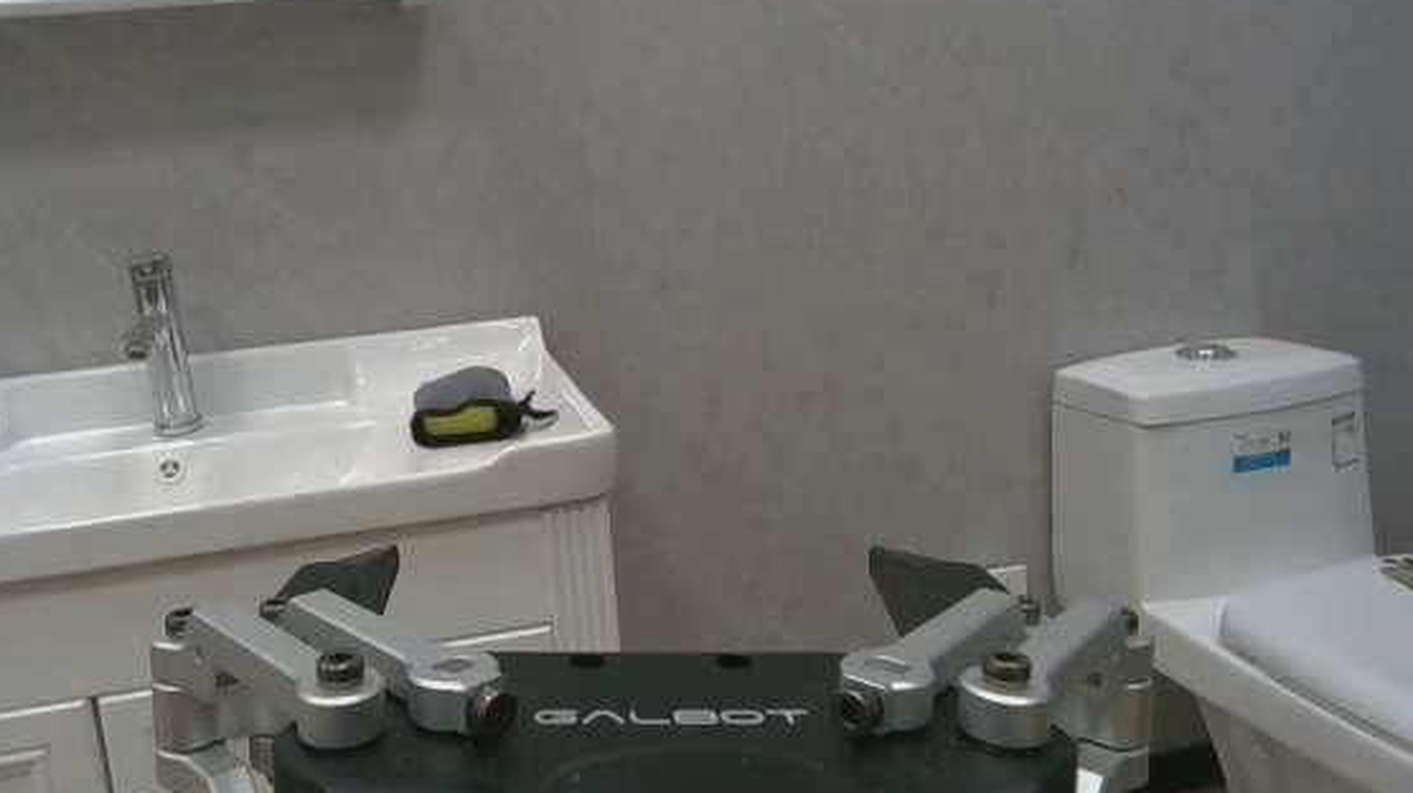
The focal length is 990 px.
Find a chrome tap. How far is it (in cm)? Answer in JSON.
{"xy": [151, 341], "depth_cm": 94.7}
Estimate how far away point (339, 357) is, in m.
1.128
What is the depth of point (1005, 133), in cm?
126.6
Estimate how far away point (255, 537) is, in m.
0.694
